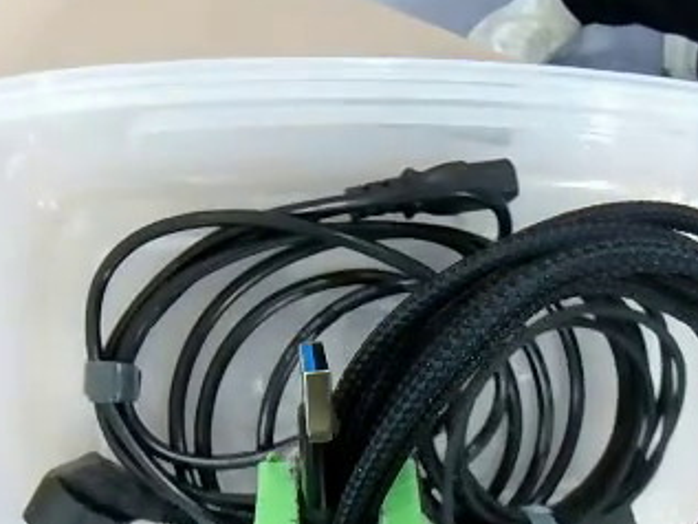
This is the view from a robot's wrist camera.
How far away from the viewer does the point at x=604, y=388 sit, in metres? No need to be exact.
Depth: 0.34 metres.
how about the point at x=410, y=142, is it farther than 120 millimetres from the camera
yes
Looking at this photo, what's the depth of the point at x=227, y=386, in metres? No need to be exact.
Looks like 0.30 metres.
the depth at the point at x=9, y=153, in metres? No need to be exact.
Its depth is about 0.23 metres.
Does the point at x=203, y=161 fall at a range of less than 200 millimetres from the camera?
no
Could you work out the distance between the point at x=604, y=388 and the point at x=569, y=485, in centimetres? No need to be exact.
Somewhere around 5 centimetres.
